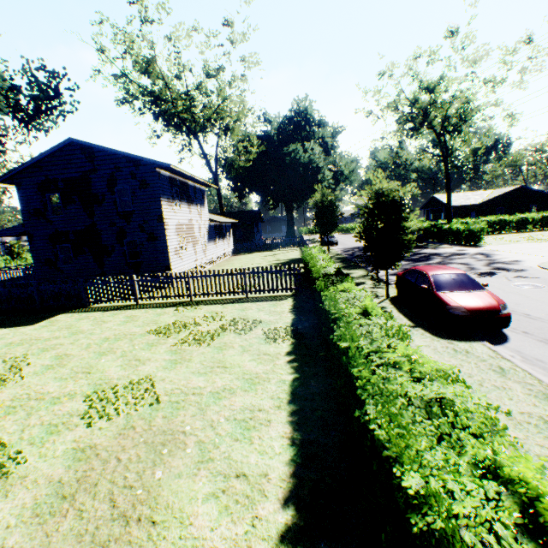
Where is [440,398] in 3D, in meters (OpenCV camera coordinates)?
(1.98, 1.48, 3.26)

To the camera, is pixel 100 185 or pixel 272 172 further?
pixel 272 172

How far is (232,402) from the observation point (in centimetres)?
601

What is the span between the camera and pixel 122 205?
22.3 metres

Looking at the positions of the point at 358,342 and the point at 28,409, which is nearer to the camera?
the point at 358,342

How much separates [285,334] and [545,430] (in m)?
6.46

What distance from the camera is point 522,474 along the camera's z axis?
229 cm

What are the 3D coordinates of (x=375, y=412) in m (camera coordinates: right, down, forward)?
(1.21, 1.65, 3.27)

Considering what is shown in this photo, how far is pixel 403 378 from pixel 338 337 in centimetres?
168

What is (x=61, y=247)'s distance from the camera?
22062 mm

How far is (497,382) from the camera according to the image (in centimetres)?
580

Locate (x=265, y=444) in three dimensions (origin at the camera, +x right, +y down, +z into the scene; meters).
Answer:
(-0.16, 2.98, 4.79)

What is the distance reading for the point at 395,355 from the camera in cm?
405

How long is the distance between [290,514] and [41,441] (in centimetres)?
503

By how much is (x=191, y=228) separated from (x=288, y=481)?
2184cm

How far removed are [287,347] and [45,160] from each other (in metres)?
21.1

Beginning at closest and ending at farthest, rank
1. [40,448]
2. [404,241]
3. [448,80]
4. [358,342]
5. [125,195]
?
1. [358,342]
2. [40,448]
3. [404,241]
4. [125,195]
5. [448,80]

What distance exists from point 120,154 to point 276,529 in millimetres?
20954

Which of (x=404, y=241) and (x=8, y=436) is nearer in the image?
(x=8, y=436)

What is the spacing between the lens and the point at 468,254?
74.0 feet

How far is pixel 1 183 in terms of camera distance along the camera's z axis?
18922 millimetres

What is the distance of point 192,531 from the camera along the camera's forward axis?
11.5 ft

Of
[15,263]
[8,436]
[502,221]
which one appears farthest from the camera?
[15,263]
